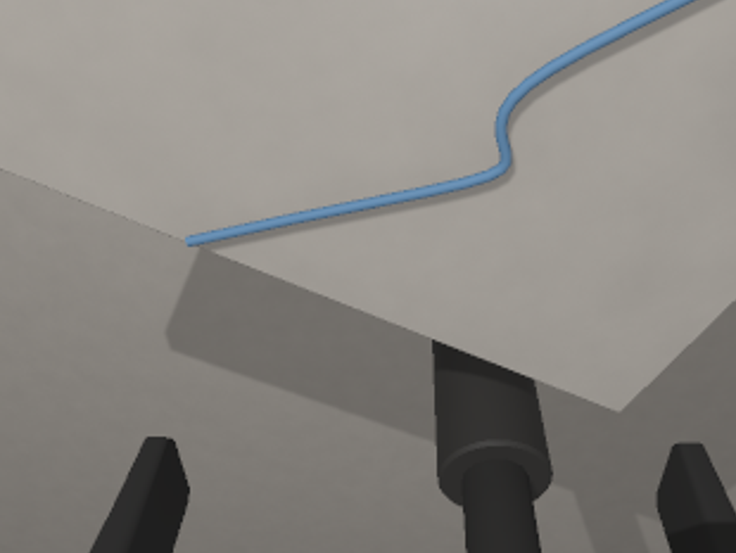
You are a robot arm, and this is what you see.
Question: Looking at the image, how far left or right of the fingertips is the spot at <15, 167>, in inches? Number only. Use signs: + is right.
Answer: -9.3

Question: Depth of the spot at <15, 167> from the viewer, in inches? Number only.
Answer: 16.3

